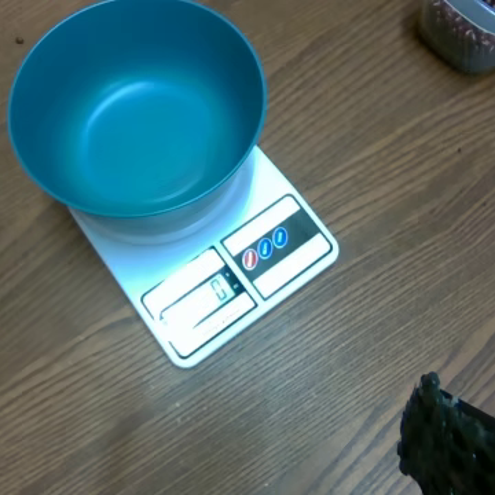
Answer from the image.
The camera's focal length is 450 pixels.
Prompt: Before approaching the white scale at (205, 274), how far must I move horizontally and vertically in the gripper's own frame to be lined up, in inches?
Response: 0.2 inches right / 3.6 inches down

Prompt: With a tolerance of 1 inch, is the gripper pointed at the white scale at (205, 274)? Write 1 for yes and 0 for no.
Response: 0

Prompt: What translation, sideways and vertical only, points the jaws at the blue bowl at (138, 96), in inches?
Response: 1.9 inches left / 0.9 inches up

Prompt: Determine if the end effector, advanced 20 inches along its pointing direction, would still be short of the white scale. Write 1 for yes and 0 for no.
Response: 0

